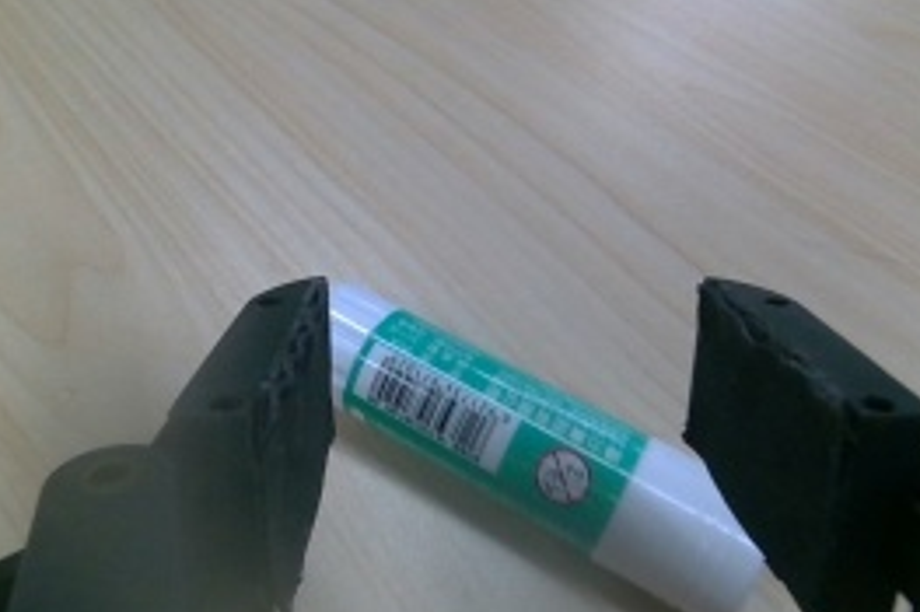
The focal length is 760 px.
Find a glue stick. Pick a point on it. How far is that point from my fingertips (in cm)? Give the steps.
Where the fingertips would meet: pixel (506, 333), depth: about 11.2 cm
Glue stick: pixel (610, 487), depth: about 13.4 cm
Ahead = object depth - fingertip depth = 13.4 - 11.2 = 2.2 cm
Right of the fingertips: about 2.0 cm
Down from the fingertips: about 2.8 cm
Total distance = sqrt(ahead^2 + right^2 + down^2) = sqrt(2.2^2 + 2.0^2 + 2.8^2) = 4.1 cm
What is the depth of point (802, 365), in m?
0.08
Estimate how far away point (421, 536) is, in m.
0.15
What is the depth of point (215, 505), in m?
0.07
